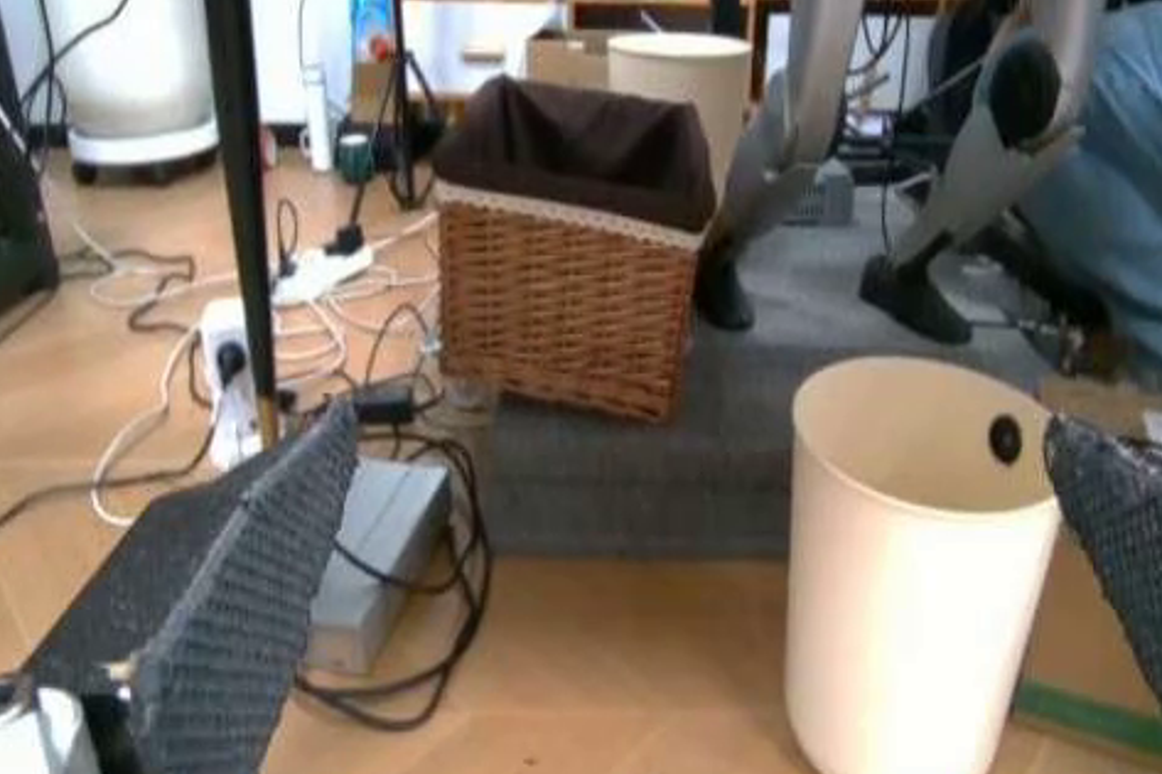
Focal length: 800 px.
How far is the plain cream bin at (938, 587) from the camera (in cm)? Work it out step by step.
Actual size ≈ 20.0 cm
Endpoints: (787, 583), (1040, 591)
Apparent size = √((1040 - 787)² + (591 - 583)²) = 253 px
Distance from the camera = focal length · actual size / apparent size = 800 · 20.0 / 253 = 63.2 cm
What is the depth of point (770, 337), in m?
1.196
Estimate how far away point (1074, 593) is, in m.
0.719
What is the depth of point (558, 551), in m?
0.987
